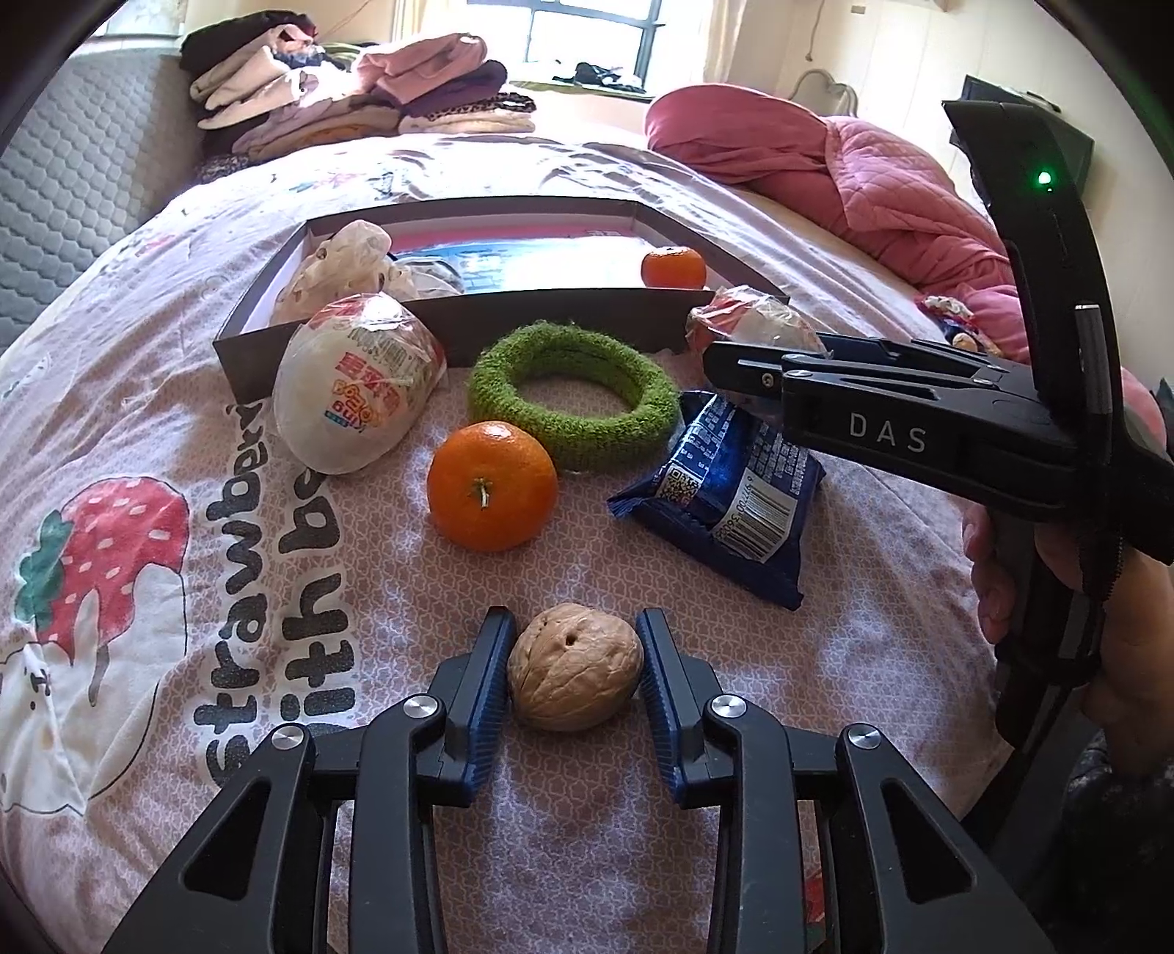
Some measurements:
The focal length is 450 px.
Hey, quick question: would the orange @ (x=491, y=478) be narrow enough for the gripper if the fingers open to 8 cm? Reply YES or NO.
YES

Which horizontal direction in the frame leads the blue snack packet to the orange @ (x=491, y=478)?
left

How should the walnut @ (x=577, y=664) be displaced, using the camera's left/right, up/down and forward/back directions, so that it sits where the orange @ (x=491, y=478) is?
2.3 cm left; 4.2 cm up; 2.6 cm forward

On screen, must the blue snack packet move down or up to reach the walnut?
down

